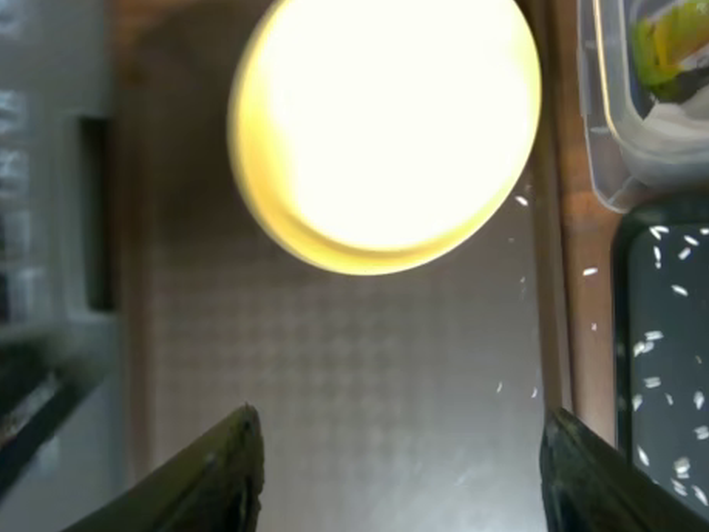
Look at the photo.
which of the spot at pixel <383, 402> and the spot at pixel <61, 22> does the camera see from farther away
the spot at pixel <61, 22>
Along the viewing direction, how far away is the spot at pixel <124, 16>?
396 mm
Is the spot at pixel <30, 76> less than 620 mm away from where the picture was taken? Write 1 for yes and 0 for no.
1
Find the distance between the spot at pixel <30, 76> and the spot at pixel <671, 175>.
398 mm
